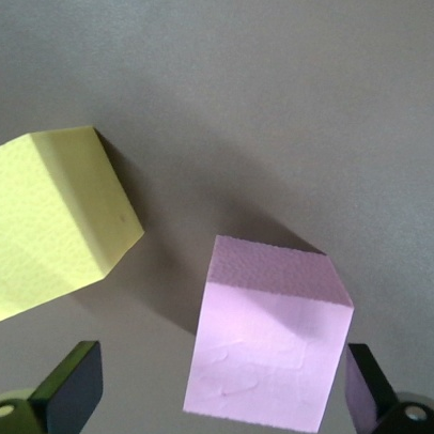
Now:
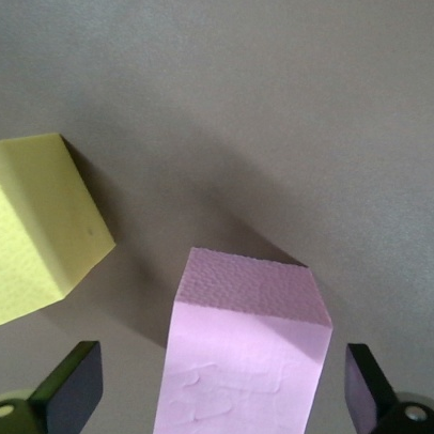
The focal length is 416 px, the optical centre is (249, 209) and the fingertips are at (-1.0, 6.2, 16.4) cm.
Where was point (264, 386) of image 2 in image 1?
[288, 363]
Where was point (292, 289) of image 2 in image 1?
[313, 273]
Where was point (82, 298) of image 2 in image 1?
[113, 282]
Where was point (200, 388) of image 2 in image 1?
[228, 364]
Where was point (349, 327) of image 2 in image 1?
[365, 312]
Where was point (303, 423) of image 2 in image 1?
[324, 399]
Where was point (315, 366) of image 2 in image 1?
[337, 343]
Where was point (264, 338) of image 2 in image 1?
[289, 317]
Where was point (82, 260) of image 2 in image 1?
[118, 244]
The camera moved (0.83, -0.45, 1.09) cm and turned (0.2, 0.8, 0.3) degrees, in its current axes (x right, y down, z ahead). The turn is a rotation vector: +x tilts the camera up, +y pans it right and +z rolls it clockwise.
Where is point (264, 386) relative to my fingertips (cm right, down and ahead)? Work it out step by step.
Match in image 1: (288, 363)
Lens distortion: small
With the camera's turn undone = (288, 363) rotated by (-0.2, -0.8, -0.3) degrees = (283, 364)
Disparity in y = 364 - 386 = -22 px
Pixels from centre = 364 - 209 = 155 px
Depth = (focal length * move down - pixels from centre * move ahead) / disparity = (416 * (-0.45) - 155 * 1.09) / (-22) = (-187.2 - 168.95) / (-22) = -356.15 / (-22) = 16.2 cm
Right of the camera = (x - centre x) * depth / focal length = (264 - 249) * 16.2 / 416 = 0.6 cm
Down from the camera = (y - centre y) * depth / focal length = (386 - 209) * 16.2 / 416 = 6.9 cm
From the fingertips = (right, down, depth) - fingertips = (0.6, 6.9, 16.2) - (-1.0, 6.2, 16.4) = (1.6, 0.7, -0.2) cm
If I closed now, would that point be between the fingertips? yes
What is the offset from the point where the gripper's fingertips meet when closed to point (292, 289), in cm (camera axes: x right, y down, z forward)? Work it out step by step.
Match in image 1: (313, 273)
Lens distortion: small
With the camera's turn undone = (313, 273) rotated by (-0.2, -0.8, -0.3) degrees = (307, 274)
Disparity in x = 307 - 292 = 15 px
Pixels from centre = 307 - 249 = 58 px
Depth = (focal length * move right - pixels from centre * move ahead) / disparity = (416 * 0.83 - 58 * 1.09) / 15 = (345.28 - 63.22) / 15 = 282.06 / 15 = 18.8 cm
Right of the camera = (x - centre x) * depth / focal length = (292 - 249) * 18.8 / 416 = 1.9 cm
Down from the camera = (y - centre y) * depth / focal length = (289 - 209) * 18.8 / 416 = 3.6 cm
From the fingertips = (right, down, depth) - fingertips = (1.9, 3.6, 18.8) - (-1.0, 6.2, 16.4) = (2.9, -2.6, 2.4) cm
If I closed now, would that point be between the fingertips? no
